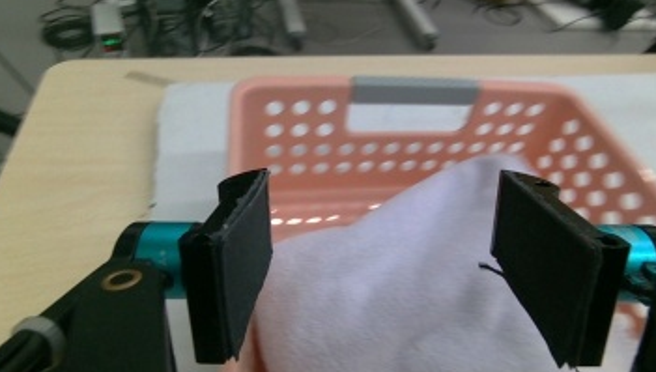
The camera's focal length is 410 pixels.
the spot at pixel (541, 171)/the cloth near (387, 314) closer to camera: cloth near (387, 314)
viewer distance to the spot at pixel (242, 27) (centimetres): 156.8
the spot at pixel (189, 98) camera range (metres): 0.346
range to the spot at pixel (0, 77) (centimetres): 145.0
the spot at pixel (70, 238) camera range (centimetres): 26.5
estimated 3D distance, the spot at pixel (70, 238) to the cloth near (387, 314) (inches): 8.1
